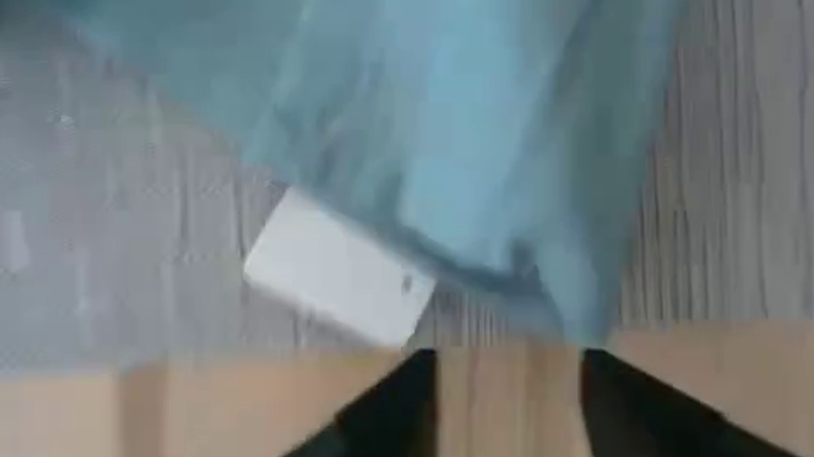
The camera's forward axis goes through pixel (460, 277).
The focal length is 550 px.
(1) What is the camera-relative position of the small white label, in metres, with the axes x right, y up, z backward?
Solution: [-0.042, 0.004, -0.162]
